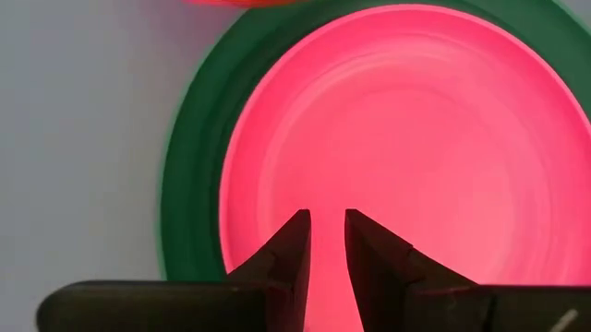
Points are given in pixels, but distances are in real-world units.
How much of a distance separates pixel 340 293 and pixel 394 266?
0.085 m

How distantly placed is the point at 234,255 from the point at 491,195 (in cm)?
13.6

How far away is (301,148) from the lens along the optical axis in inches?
5.59

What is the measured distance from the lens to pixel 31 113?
0.138 m

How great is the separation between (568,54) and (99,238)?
0.254m

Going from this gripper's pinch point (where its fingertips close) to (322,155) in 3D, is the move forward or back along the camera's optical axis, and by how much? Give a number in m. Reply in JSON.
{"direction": "forward", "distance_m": 0.034}

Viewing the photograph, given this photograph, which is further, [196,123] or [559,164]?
[559,164]

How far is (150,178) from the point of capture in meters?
0.145

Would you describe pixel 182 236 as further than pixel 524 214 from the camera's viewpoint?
No

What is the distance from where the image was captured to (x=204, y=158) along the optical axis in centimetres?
13.1

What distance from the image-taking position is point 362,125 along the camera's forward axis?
147 millimetres

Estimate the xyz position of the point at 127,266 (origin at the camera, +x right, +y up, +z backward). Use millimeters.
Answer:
(-80, -46, -139)

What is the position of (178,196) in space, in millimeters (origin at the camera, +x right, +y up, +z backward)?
(-52, -12, -130)

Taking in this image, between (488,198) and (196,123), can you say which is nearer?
(196,123)

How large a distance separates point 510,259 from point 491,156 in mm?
55

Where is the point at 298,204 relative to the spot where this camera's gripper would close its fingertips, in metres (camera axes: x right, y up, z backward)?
(-0.010, 0.002, -0.031)

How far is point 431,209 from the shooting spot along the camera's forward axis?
152mm

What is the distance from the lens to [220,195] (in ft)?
0.427

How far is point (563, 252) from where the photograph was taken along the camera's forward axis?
0.503ft

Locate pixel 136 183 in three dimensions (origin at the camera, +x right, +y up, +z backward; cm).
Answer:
(-7.8, -0.7, -14.3)

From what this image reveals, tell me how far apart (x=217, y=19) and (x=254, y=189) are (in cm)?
9.4

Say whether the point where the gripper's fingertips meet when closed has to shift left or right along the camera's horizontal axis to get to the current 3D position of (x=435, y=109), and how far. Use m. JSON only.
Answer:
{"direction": "right", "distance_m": 0.061}

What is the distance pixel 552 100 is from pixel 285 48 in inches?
5.52

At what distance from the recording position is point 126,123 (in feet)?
0.477

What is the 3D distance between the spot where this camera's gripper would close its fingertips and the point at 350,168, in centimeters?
4.3
